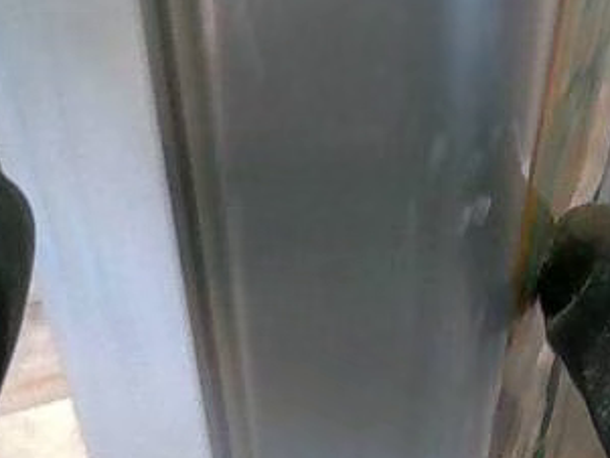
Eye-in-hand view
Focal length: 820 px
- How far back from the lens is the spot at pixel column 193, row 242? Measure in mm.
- 99 mm
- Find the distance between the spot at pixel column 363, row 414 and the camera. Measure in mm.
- 106 mm
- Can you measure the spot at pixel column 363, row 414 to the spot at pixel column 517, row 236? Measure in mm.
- 30 mm
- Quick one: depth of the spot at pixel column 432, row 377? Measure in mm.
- 102 mm
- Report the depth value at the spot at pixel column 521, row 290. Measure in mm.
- 99 mm
